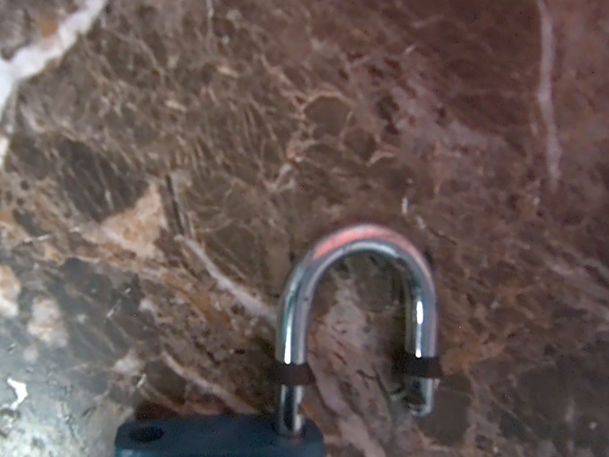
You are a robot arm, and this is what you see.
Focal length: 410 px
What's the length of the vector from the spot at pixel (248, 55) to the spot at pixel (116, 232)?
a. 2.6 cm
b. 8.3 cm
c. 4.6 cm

c

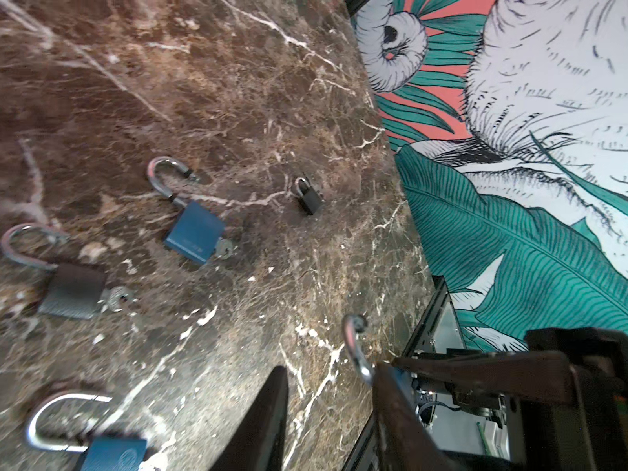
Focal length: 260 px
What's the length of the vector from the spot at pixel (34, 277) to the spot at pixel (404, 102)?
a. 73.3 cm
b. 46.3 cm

a

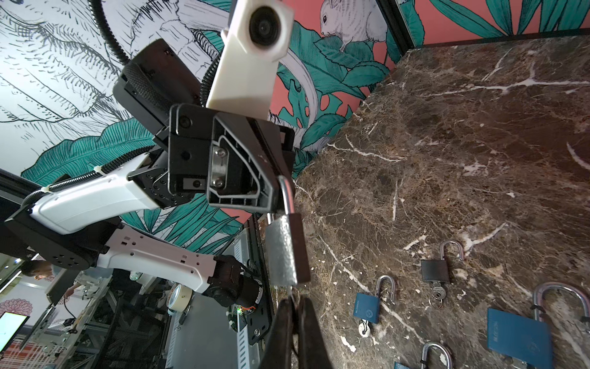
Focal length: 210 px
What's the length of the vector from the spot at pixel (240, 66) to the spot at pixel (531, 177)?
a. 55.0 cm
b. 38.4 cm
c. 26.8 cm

b

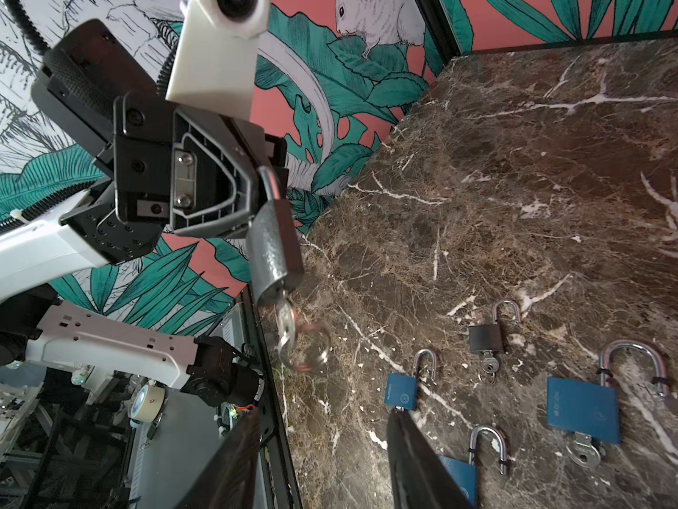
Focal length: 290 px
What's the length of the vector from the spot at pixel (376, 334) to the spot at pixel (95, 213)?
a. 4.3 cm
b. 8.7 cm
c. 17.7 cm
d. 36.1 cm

d

